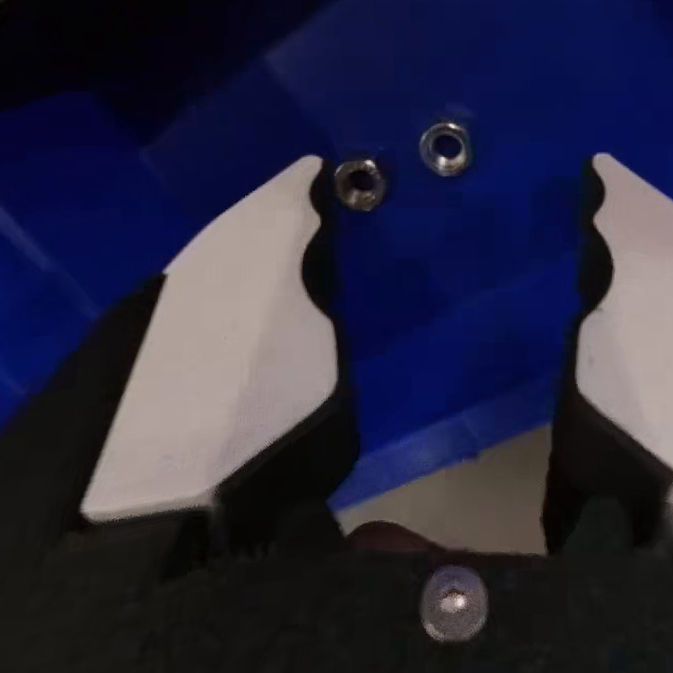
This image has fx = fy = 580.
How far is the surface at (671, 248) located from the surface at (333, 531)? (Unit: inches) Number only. 2.6
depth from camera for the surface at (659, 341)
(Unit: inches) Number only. 2.9
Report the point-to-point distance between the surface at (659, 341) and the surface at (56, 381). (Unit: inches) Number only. 3.1
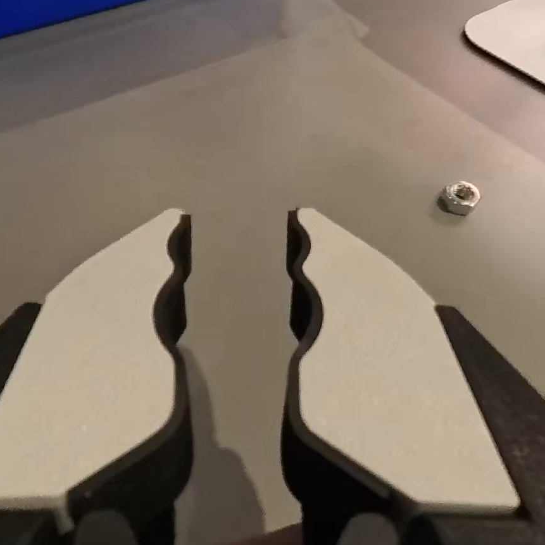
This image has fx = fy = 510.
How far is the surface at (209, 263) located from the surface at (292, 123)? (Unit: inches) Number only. 4.4
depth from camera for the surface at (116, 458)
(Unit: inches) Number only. 2.6
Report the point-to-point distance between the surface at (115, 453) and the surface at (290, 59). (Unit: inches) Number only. 12.4
